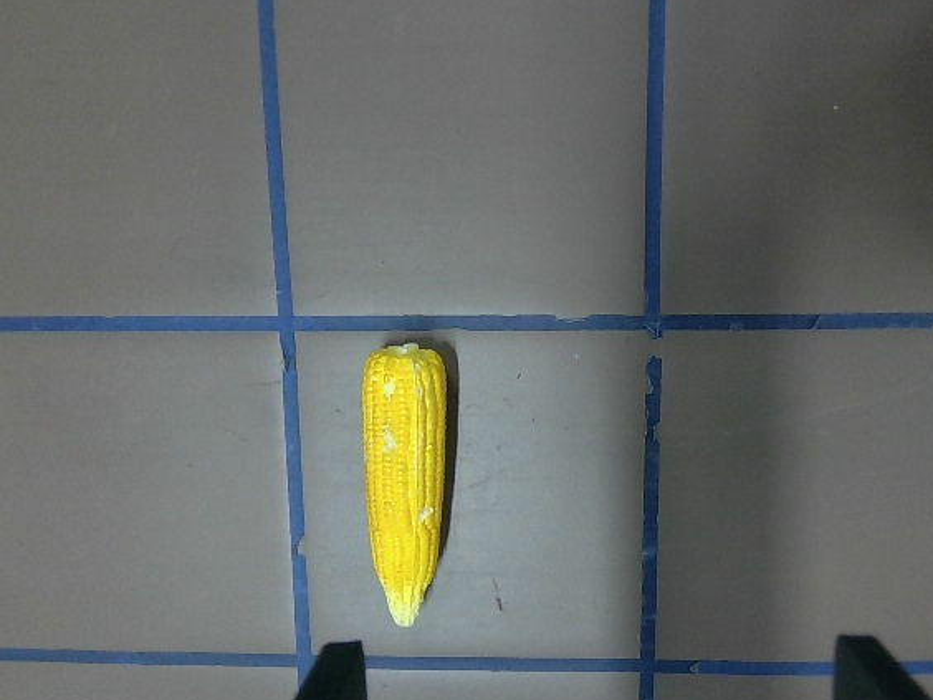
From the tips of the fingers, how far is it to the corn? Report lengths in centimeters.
approximately 33.0 cm
